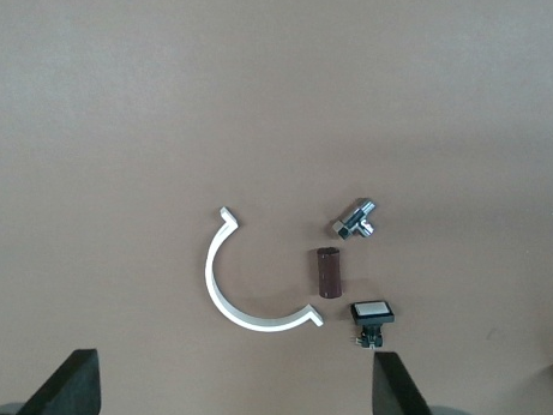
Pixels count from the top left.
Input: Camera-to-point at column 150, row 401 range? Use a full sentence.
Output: The point at column 150, row 401 lies at roughly 643 mm from the camera.
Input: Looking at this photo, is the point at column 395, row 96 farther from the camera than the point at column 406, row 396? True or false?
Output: true
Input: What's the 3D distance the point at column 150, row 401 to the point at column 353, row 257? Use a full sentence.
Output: The point at column 150, row 401 and the point at column 353, row 257 sit about 344 mm from each other.
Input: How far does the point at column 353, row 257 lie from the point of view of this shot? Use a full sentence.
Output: From where the picture was taken, the point at column 353, row 257 is about 617 mm away.
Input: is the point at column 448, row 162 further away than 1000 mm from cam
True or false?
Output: false
